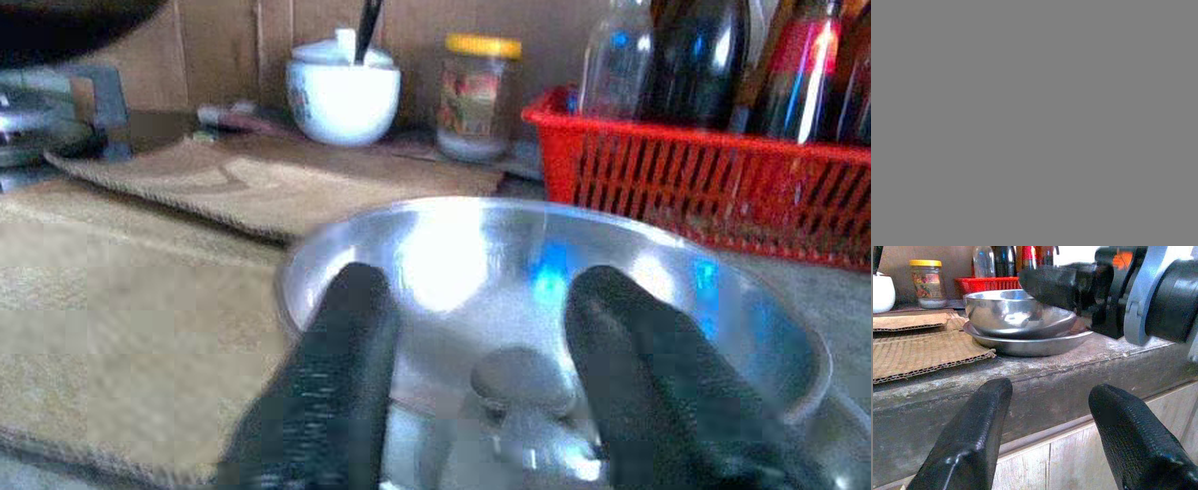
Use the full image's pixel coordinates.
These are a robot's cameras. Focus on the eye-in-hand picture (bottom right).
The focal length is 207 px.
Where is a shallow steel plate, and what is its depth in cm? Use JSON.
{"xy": [1026, 344], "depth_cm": 20.7}
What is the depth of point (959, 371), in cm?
20.1
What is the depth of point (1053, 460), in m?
0.26
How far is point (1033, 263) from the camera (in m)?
0.52
